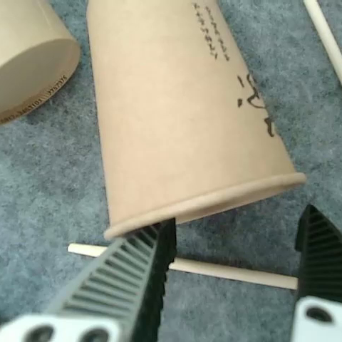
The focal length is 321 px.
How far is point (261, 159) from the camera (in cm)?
9.9
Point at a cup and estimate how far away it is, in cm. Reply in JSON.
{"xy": [179, 114], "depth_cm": 10.0}
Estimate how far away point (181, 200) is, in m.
0.09
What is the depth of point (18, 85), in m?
0.13
